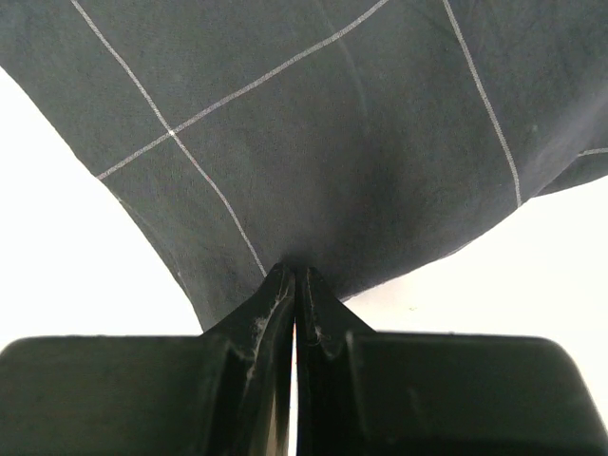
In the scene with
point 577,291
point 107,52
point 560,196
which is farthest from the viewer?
point 577,291

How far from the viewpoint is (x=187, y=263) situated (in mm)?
162

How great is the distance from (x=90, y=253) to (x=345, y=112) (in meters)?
0.132

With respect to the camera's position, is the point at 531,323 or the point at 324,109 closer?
the point at 324,109

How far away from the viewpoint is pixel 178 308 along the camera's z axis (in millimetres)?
193

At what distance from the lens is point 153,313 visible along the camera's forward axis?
19.5 centimetres

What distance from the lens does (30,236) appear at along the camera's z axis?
0.550ft

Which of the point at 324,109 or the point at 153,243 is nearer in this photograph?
the point at 324,109

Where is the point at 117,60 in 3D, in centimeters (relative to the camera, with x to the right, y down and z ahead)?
(-6.1, -5.5, 12.3)

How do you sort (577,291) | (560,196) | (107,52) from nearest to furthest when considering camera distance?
(107,52), (560,196), (577,291)

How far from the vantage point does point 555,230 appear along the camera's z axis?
0.163 meters

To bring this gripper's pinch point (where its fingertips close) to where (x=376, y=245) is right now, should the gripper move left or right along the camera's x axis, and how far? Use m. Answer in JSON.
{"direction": "right", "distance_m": 0.033}

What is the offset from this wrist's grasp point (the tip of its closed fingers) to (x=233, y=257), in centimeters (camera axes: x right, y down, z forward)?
(-2.6, -0.5, 0.7)

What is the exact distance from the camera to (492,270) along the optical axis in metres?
0.177

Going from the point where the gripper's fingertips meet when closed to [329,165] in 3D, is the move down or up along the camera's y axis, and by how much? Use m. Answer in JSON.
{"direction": "up", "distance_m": 0.041}

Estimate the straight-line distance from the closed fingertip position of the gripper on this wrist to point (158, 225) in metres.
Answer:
0.060

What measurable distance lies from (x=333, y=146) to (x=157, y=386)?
0.115 metres

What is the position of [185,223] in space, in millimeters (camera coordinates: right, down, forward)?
(-47, -1, 152)

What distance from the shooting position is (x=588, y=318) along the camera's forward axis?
0.640 ft

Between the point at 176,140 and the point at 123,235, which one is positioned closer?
the point at 176,140

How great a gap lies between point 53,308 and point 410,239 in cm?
18.4

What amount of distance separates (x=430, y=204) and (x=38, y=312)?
0.203 meters

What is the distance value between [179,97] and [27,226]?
3.89 inches

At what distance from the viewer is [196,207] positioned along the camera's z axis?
5.82 inches

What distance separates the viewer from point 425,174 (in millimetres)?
135

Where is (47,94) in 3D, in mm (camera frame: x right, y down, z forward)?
(-90, -46, 130)

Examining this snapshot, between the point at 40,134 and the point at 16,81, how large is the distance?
2.0 centimetres
